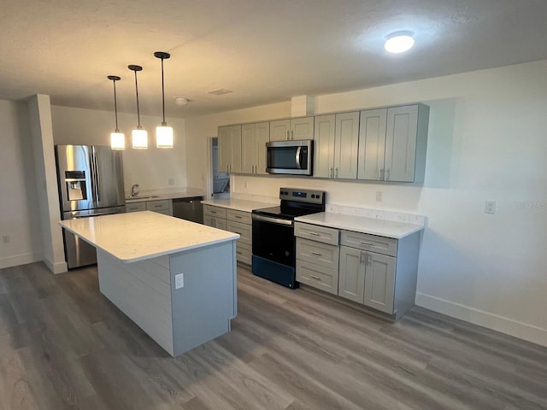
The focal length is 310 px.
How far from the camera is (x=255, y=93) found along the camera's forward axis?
368 centimetres

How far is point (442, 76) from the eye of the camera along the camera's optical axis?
292 cm

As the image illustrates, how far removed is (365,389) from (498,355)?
4.07 feet

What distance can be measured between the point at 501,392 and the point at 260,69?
303 centimetres

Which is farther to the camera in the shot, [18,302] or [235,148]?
[235,148]

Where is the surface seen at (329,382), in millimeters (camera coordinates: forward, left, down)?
(2158, -391, 1240)

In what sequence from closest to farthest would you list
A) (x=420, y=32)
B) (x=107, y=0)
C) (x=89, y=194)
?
(x=107, y=0)
(x=420, y=32)
(x=89, y=194)

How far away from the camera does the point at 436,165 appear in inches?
120

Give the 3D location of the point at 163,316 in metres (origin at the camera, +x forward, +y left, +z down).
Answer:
(2.44, 0.87, 0.88)

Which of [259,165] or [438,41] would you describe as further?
[259,165]

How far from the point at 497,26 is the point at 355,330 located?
247cm

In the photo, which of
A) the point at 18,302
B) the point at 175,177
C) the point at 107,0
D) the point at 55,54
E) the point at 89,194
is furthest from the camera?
the point at 175,177

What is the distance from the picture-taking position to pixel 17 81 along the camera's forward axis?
3133 millimetres

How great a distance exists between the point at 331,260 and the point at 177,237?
1.62 metres

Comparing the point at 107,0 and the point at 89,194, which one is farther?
the point at 89,194

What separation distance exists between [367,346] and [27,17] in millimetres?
3208

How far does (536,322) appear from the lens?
2639 mm

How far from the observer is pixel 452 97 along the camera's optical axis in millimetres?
2889

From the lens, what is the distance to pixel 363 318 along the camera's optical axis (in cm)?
304

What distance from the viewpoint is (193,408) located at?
6.30ft

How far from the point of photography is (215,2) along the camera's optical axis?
5.09ft

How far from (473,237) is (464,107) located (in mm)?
1205

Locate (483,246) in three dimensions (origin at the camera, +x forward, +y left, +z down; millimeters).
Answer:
(2838, -1929, 381)
